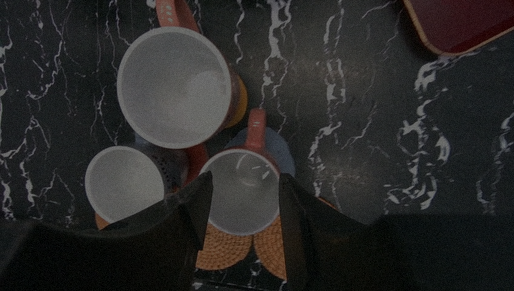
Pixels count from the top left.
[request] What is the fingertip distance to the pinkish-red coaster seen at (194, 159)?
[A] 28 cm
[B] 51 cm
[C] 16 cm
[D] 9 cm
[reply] C
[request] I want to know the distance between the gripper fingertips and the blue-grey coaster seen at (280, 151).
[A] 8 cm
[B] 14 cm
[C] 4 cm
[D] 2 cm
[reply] B
